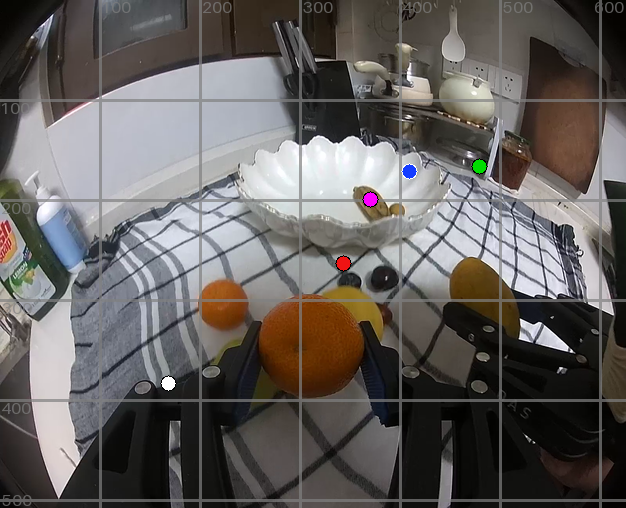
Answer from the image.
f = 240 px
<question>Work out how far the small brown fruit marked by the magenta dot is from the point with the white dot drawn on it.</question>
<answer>About 30.3 cm.</answer>
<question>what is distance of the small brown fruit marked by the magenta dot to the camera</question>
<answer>About 29.7 cm.</answer>
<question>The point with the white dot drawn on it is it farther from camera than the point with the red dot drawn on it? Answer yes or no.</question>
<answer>No.</answer>
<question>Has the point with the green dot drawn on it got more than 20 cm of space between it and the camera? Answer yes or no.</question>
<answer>Yes.</answer>
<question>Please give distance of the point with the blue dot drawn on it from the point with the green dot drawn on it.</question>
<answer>About 40.6 cm.</answer>
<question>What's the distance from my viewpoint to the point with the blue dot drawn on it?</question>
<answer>About 34.8 cm.</answer>
